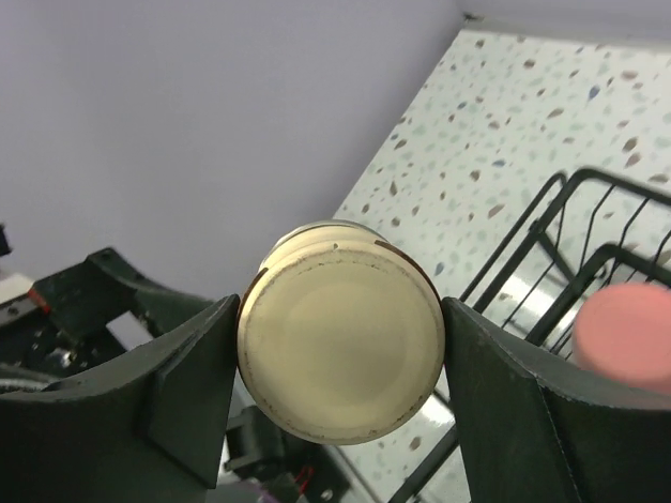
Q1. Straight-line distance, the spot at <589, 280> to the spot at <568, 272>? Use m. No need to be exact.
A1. It's about 0.09 m.

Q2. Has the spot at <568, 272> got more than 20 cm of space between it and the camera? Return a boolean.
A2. true

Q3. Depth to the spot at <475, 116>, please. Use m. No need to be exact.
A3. Close to 0.69 m.

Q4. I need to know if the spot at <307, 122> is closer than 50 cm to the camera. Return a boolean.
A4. false

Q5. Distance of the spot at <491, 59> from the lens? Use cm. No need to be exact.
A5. About 71 cm.

